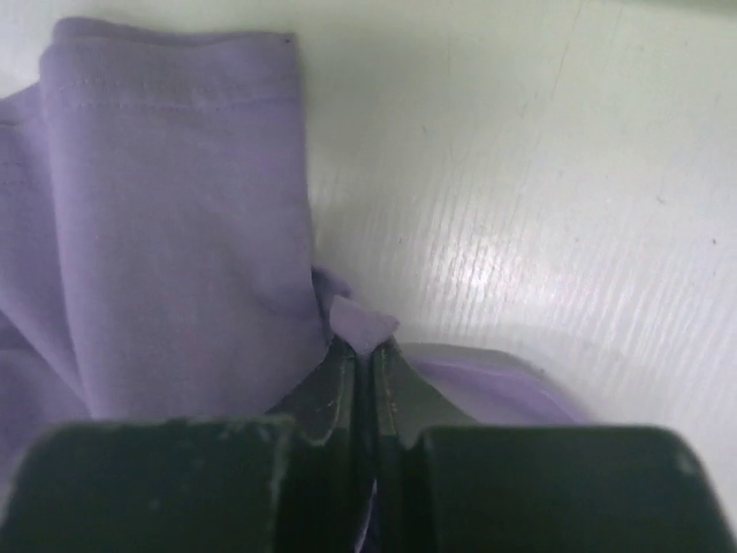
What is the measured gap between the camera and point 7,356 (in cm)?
16.2

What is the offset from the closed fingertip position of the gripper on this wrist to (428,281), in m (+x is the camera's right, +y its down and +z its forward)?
(0.022, -0.019, 0.004)

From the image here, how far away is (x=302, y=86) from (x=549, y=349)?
122 millimetres

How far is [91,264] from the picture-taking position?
144 millimetres

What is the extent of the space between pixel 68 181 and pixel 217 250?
51 mm

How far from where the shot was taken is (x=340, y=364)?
107mm

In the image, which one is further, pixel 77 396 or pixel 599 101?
pixel 77 396

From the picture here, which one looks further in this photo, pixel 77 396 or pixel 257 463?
pixel 77 396

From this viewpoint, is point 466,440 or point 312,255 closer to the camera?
point 466,440

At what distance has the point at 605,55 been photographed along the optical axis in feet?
0.450

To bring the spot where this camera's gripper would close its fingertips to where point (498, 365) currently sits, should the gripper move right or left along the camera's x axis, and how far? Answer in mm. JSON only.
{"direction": "right", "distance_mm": 47}

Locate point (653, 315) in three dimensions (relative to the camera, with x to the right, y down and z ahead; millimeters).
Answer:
(99, 10, 153)

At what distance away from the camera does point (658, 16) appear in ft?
0.440

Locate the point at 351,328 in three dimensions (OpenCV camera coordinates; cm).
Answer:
(-0.5, 1.3, 13.4)

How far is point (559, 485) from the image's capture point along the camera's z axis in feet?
0.099

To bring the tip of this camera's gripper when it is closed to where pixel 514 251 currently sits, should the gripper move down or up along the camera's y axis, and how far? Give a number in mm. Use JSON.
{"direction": "up", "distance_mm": 30}

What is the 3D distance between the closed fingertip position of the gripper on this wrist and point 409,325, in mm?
18

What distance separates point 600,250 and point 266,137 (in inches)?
4.63

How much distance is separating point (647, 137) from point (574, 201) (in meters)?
0.030

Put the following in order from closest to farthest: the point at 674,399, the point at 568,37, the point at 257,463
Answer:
the point at 257,463 < the point at 568,37 < the point at 674,399

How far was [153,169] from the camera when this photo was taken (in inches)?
5.68

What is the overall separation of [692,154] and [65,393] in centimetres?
23.4

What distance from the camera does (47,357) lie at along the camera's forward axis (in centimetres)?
15.8

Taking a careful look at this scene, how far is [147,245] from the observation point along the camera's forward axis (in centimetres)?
14.7

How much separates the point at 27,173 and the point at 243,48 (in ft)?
0.281

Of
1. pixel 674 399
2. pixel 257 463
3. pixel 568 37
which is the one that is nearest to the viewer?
pixel 257 463

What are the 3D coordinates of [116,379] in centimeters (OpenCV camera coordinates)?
(-8.4, 3.1, 14.8)
